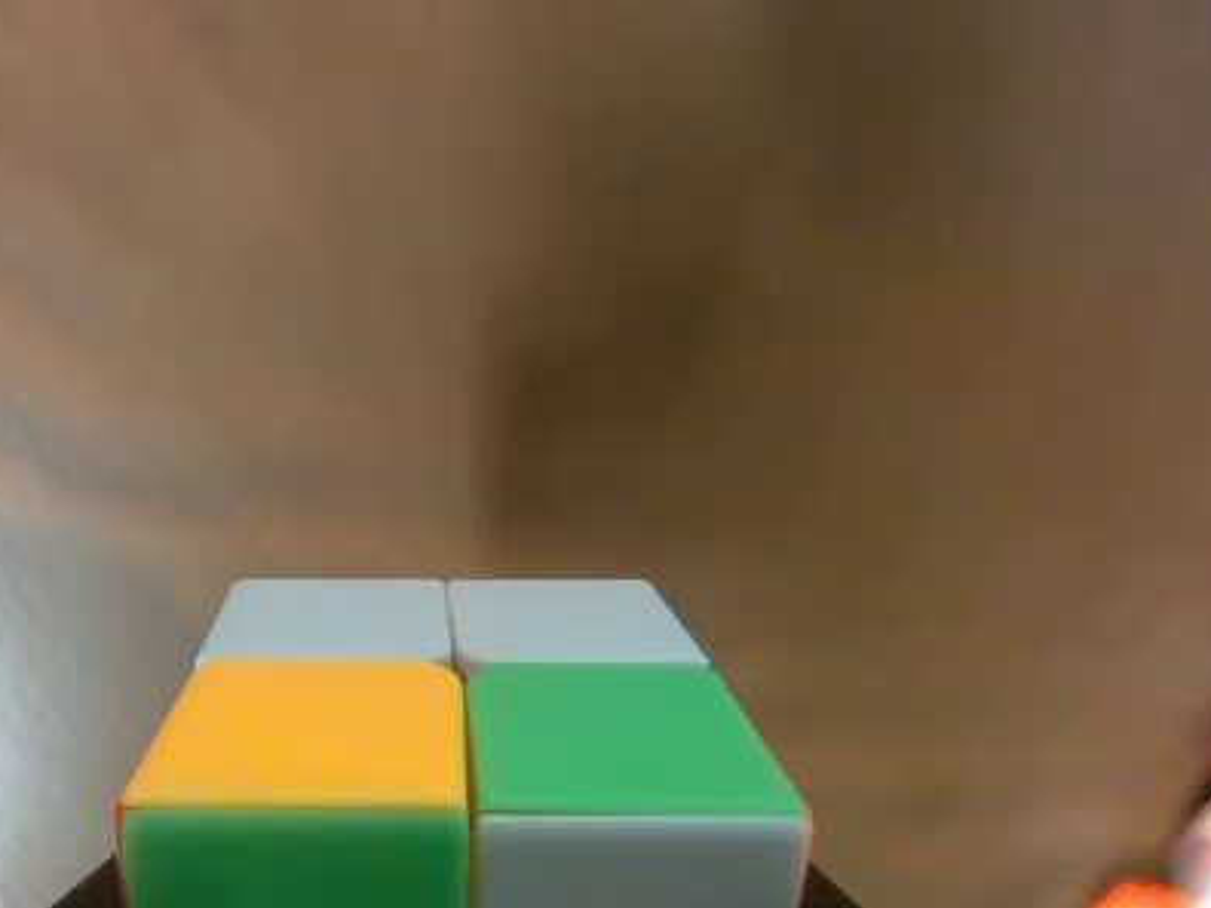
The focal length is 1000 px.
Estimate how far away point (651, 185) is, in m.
0.190
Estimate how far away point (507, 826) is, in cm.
6.8
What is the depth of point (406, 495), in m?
0.192
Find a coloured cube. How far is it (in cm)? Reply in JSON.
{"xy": [525, 618], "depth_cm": 10.3}
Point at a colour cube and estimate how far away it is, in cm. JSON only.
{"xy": [464, 817], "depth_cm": 6.8}
